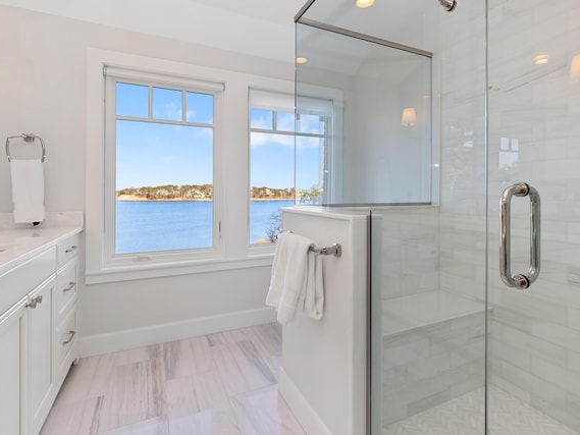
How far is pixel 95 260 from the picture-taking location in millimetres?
2261

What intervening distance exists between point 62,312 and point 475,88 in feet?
8.48

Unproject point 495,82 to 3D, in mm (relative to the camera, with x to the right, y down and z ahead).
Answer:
(1133, -745, 1671)

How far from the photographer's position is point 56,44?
2152 millimetres

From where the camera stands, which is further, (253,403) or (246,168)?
(246,168)

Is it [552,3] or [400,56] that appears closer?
[552,3]

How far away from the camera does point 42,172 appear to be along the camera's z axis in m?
2.07

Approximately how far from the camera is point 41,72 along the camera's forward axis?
2120 millimetres

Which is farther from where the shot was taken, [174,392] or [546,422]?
[174,392]

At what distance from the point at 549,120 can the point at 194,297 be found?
8.41ft

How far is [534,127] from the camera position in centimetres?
150

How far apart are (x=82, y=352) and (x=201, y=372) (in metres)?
0.89

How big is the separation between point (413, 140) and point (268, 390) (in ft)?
5.63

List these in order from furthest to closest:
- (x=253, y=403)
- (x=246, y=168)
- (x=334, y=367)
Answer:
(x=246, y=168), (x=253, y=403), (x=334, y=367)

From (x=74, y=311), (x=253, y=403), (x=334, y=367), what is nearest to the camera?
(x=334, y=367)

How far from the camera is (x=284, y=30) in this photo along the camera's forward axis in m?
2.81

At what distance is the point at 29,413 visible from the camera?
1.30 metres

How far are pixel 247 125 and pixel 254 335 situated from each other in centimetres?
176

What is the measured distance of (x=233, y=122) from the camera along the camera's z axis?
264 cm

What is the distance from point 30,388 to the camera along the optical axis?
131 centimetres

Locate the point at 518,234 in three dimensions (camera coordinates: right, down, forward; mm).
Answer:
(1191, 90, 1580)

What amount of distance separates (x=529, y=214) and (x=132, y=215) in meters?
2.63

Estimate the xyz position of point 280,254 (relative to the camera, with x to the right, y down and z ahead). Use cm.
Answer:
(-4, 18, 152)
